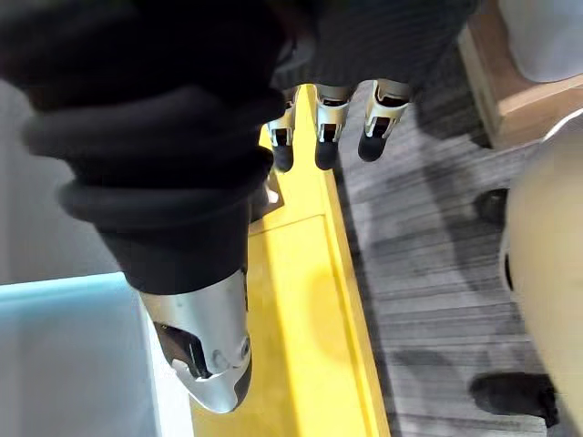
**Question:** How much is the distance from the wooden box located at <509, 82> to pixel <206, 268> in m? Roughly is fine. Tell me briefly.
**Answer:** Straight line: 0.46 m.

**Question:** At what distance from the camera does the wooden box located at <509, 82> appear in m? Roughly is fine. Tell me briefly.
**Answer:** Estimated at 0.35 m.

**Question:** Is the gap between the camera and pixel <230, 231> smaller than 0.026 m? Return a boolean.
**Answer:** False

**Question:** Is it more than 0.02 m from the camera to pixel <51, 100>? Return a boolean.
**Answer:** True

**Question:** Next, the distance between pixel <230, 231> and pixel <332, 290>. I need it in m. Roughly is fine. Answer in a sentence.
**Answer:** I get 0.44 m.

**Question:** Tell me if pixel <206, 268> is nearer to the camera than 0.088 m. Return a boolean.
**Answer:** True

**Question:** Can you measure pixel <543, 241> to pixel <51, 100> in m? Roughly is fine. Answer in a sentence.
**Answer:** That's roughly 0.20 m.

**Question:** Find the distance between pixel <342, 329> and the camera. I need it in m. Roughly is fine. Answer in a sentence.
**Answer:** I'd say 0.47 m.

